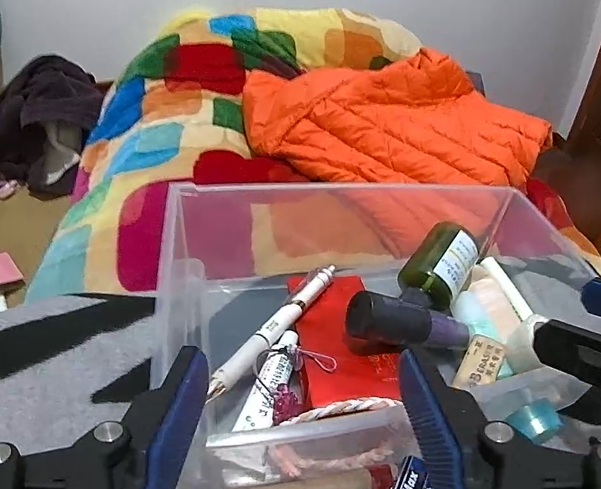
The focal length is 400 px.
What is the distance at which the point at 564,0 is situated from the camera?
1.497m

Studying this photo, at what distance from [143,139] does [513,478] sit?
2.120 ft

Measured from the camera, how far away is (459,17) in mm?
1565

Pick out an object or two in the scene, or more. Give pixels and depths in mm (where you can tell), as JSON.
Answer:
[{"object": "pink charm", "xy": [283, 396], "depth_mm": 192}, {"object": "tan eraser", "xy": [483, 357], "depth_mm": 215}, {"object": "orange jacket", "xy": [389, 119], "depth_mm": 549}, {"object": "floor", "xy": [25, 225], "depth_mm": 664}, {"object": "clear plastic box", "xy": [180, 250]}, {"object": "red packet", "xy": [344, 347], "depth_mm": 219}]

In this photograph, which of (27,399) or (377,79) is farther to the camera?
(377,79)

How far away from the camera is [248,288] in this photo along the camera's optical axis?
10.82 inches

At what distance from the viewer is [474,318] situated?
0.816ft

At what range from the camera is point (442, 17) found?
5.128ft

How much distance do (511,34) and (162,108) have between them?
1.863 m

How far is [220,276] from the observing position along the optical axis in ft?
0.908

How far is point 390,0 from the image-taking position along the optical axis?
4.881 ft

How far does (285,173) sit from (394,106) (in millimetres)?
213

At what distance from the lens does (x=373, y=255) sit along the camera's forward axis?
0.962 ft

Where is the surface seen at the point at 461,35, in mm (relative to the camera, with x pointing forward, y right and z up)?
(1633, 776, 1017)

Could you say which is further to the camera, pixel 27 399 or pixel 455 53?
pixel 455 53

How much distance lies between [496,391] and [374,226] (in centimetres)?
15.8

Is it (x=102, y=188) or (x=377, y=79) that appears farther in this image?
(x=377, y=79)

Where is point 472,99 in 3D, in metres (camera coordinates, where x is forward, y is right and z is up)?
(0.648, 0.313, 0.266)
